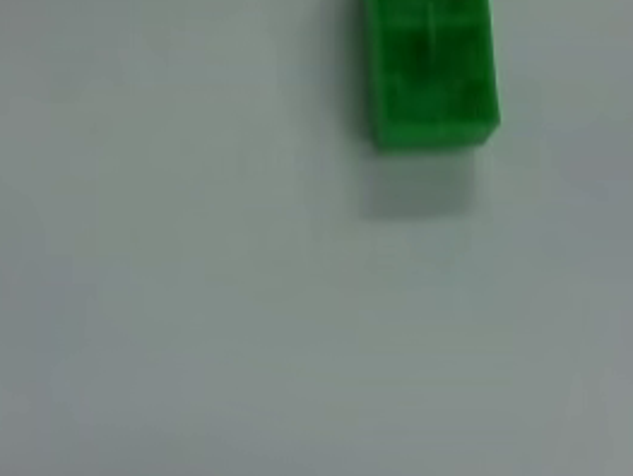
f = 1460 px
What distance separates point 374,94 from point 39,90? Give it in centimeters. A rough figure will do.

5 cm

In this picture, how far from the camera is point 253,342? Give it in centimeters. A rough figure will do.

20 cm

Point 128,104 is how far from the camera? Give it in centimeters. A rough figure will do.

21 cm

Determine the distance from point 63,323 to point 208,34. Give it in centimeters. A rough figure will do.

5 cm

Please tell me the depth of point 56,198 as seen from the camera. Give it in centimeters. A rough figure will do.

20 cm

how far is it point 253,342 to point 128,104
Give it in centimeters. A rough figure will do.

4 cm

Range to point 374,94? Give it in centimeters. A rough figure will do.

21 cm

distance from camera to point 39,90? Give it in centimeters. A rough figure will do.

21 cm

